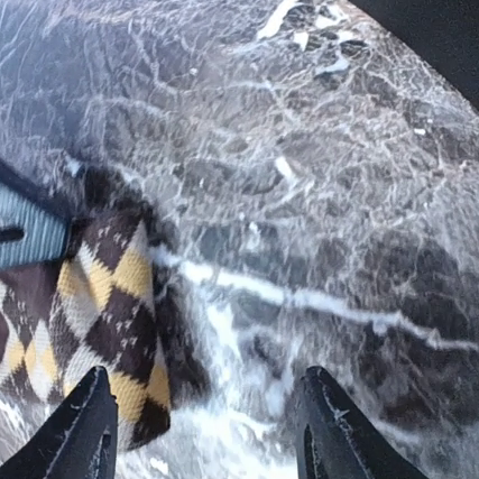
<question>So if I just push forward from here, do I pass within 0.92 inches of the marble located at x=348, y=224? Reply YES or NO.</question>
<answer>NO</answer>
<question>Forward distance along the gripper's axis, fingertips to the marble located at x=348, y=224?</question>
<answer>3.9 centimeters</answer>
